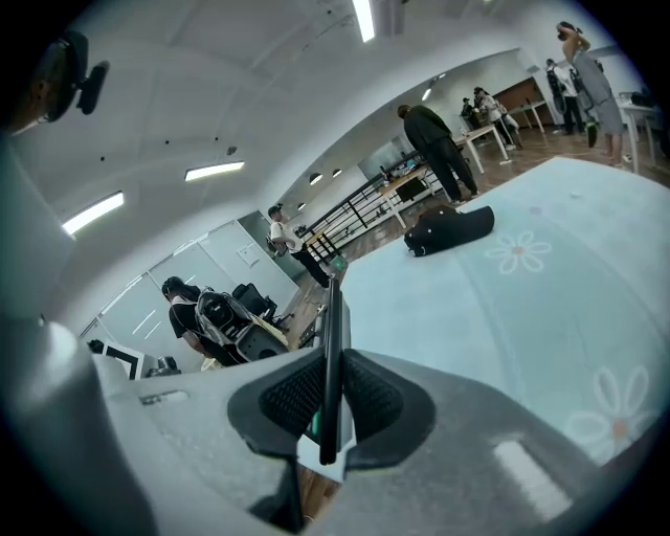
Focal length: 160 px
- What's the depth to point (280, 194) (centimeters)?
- 372.5 cm
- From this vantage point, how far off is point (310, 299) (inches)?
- 117.6 in
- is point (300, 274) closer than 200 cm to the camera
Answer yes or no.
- no
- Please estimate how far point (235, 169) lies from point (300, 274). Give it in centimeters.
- 313.5 cm
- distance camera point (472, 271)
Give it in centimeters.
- 30.0 cm
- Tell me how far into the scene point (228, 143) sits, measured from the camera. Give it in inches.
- 91.4 in
